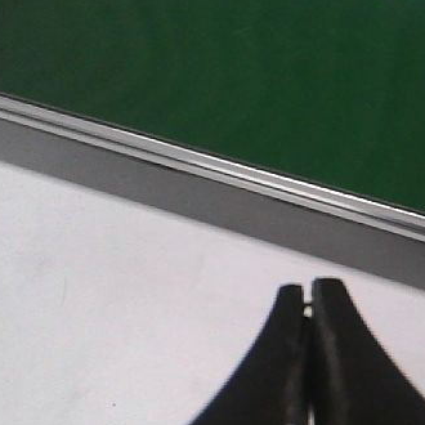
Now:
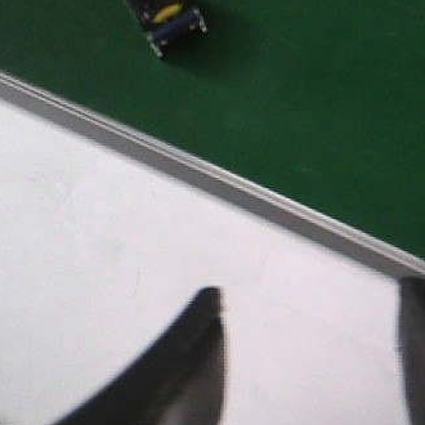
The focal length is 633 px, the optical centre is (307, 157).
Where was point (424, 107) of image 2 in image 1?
[345, 76]
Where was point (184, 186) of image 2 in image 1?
[116, 198]
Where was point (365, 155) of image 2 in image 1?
[294, 115]
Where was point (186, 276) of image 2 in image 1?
[117, 282]
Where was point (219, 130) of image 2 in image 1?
[152, 106]
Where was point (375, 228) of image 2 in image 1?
[309, 173]
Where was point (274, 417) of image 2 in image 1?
hidden
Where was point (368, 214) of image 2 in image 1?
[302, 162]
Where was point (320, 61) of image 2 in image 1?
[246, 48]
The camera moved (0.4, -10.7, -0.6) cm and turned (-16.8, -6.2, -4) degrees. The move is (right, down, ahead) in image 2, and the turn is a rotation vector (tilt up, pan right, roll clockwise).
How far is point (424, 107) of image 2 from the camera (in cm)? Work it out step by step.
Match in image 1: (345, 76)
Lens distortion: small
With the camera's turn undone = (345, 76) rotated by (16.8, 6.2, 4) degrees = (434, -123)
Shift in y = -123 - 107 = -230 px
Pixels from centre = -123 - 157 = -280 px
Depth = (focal length * move down - pixels from centre * move ahead) / shift = (633 * (-10.7) - (-280) * (-0.6)) / (-230) = (-6773.1 - 168) / (-230) = -6941.1 / (-230) = 30.2 cm
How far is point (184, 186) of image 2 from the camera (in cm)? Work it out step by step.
Match in image 1: (116, 198)
Lens distortion: small
With the camera's turn undone = (116, 198) rotated by (16.8, 6.2, 4) degrees = (189, 0)
Shift in y = 0 - 186 = -186 px
Pixels from centre = 0 - 157 = -157 px
Depth = (focal length * move down - pixels from centre * move ahead) / shift = (633 * (-10.7) - (-157) * (-0.6)) / (-186) = (-6773.1 - 94.2) / (-186) = -6867.3 / (-186) = 36.9 cm
